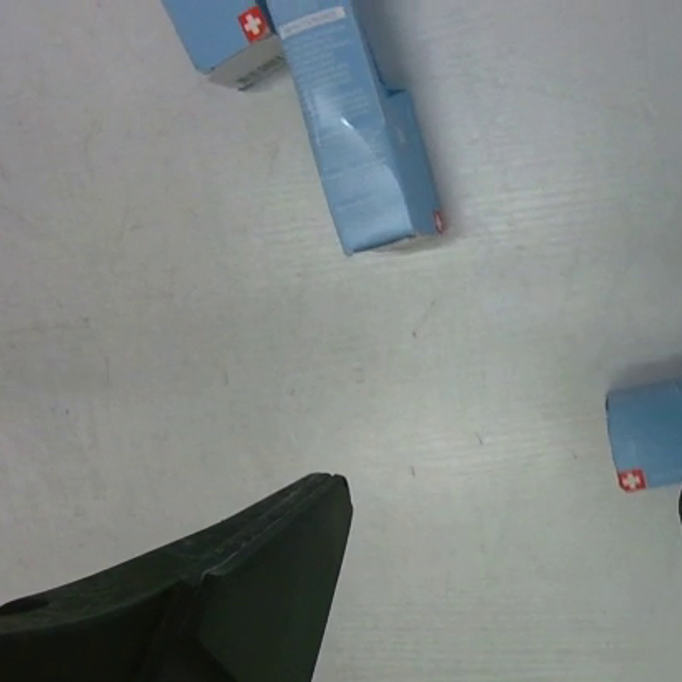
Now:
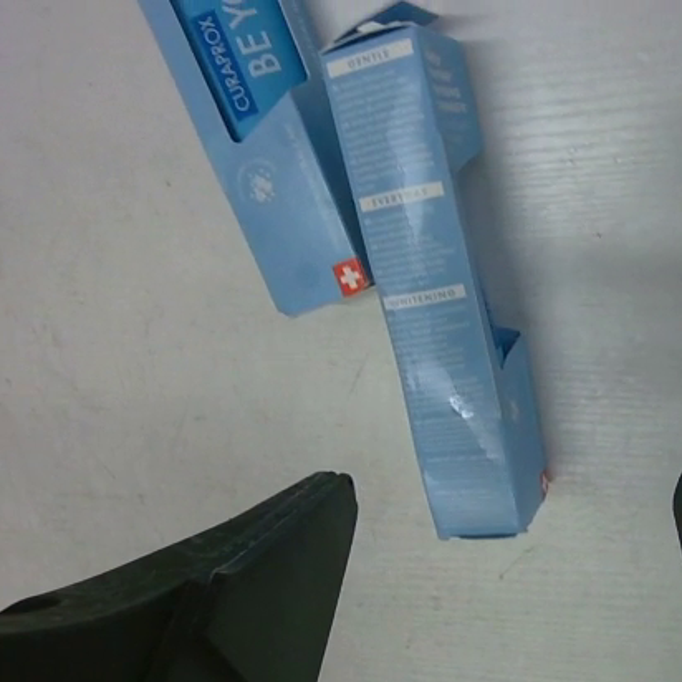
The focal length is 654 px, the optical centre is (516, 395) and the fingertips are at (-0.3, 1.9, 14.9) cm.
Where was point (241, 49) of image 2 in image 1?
out of view
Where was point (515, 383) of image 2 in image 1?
[400, 119]
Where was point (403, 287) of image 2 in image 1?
[296, 12]
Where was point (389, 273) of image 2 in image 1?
[285, 7]
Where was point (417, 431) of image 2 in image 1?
[318, 149]
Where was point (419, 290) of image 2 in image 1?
[309, 13]
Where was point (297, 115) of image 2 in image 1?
out of view
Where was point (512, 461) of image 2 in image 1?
[402, 177]
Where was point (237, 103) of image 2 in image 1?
out of view
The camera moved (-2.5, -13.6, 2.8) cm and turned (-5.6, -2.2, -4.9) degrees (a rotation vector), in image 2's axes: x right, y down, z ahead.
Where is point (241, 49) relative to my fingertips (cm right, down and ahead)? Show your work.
Match in image 1: out of view, so can't triangulate
Estimated depth ≈ 19.8 cm
Right of the camera = (x − centre x) × depth ÷ focal length = (241 − 516) × 19.8 ÷ 654 = -8.3 cm
Down from the camera = (y − centre y) × depth ÷ focal length = (49 − 395) × 19.8 ÷ 654 = -10.5 cm
From the fingertips = (right, down, depth) − fingertips = (-8.3, -10.5, 19.8) − (-0.3, 1.9, 14.9) = (-8.0, -12.4, 4.9) cm
Would closing now pinch that exact spot? no
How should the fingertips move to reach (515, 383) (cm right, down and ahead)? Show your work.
Match in image 1: (400, 119)
Lens distortion: small
With the camera's turn undone = (400, 119) rotated by (5.6, 2.2, 4.9) degrees = (449, 34)
Disparity in y = 34 − 383 = -349 px
Pixels from centre = 34 − 395 = -361 px
Depth = (focal length × move down − pixels from centre × move ahead) ÷ disparity = (654 × (-13.6) − (-361) × 2.8) ÷ (-349) = (-8894.4 − (-1010.8)) ÷ (-349) = -7883.6 ÷ (-349) = 22.6 cm
Right of the camera = (x − centre x) × depth ÷ focal length = (515 − 516) × 22.6 ÷ 654 = 0.0 cm
Down from the camera = (y − centre y) × depth ÷ focal length = (383 − 395) × 22.6 ÷ 654 = -0.4 cm
From the fingertips = (right, down, depth) − fingertips = (0.0, -0.4, 22.6) − (-0.3, 1.9, 14.9) = (0.3, -2.3, 7.7) cm
Would closing now pinch that exact spot? no
